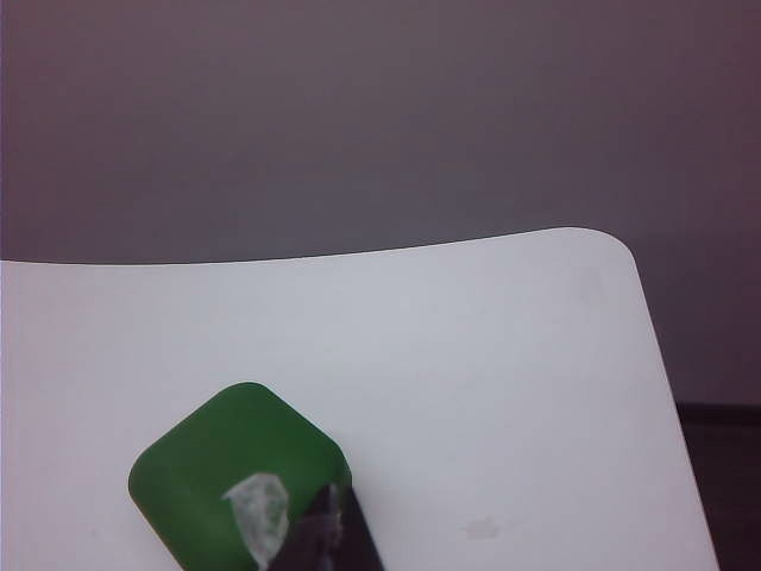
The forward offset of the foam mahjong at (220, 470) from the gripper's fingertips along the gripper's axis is 11.4cm.
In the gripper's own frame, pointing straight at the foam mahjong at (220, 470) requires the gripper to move down.
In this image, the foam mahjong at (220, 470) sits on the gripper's left.
